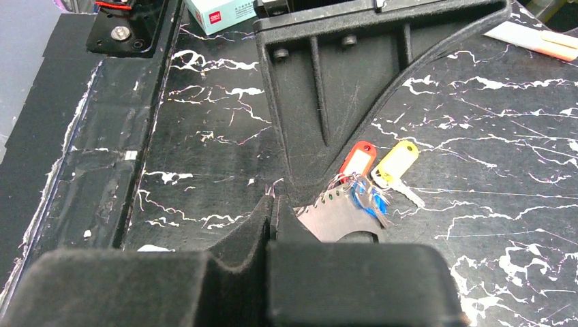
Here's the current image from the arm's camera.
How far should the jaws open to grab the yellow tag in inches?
0.9
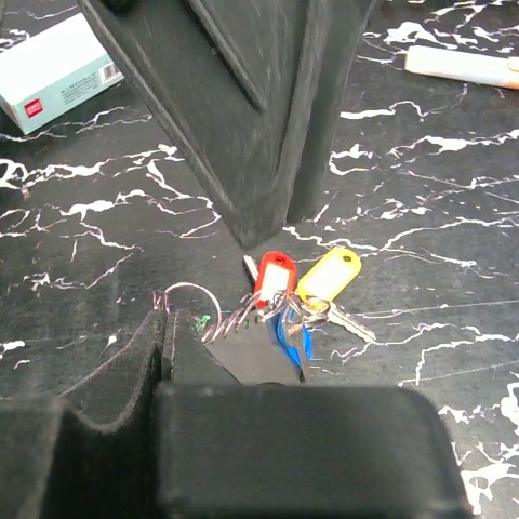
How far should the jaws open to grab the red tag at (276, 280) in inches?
0.9
